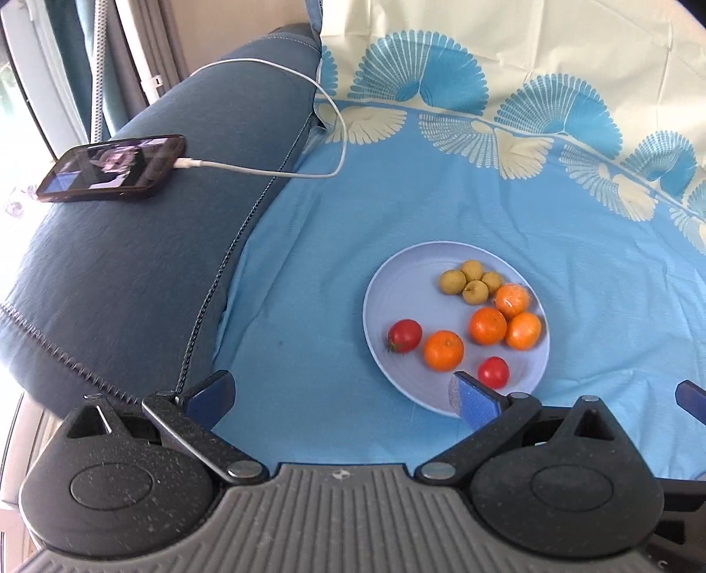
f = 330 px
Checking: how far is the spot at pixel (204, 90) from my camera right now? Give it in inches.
about 12.4 inches
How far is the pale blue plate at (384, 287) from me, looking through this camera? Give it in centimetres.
about 32.4 centimetres
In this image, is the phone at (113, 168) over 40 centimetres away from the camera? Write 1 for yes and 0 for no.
0
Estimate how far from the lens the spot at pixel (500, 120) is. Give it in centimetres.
about 49.8 centimetres
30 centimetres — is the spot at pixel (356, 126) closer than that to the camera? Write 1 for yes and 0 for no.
0
